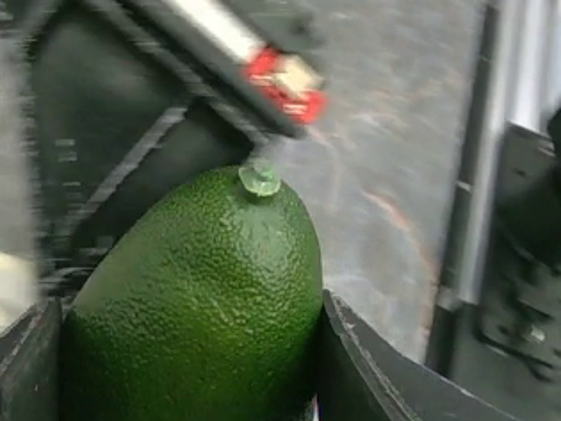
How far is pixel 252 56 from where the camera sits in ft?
0.493

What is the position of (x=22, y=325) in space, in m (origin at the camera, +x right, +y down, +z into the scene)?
(-0.046, 0.021, 0.120)

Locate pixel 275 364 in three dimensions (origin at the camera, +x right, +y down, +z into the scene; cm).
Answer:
(-0.1, 2.7, 12.3)

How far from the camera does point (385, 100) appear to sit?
22.47 inches

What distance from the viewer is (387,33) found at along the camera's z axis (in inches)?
24.19

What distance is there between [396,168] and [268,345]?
427mm

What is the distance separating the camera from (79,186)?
0.546ft

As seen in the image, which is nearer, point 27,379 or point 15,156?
point 27,379

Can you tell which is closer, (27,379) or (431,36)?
(27,379)

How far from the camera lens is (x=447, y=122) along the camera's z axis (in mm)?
580

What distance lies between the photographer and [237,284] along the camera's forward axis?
0.392 feet

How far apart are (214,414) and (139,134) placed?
74 millimetres

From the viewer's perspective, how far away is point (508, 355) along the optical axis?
0.476 metres

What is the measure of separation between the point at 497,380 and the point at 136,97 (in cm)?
37.4

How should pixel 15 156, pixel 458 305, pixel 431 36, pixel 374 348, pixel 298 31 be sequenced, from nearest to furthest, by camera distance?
pixel 374 348, pixel 298 31, pixel 15 156, pixel 458 305, pixel 431 36

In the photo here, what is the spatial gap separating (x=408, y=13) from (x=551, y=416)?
1.175 feet

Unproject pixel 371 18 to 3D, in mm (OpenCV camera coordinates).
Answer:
(76, -165, 618)

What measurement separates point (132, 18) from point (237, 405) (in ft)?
0.273

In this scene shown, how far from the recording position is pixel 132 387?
11.9 cm

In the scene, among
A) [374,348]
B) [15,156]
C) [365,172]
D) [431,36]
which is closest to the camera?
[374,348]

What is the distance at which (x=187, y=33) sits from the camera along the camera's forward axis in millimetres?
144

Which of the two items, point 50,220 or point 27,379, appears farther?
point 50,220

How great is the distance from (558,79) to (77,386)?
2.006 feet
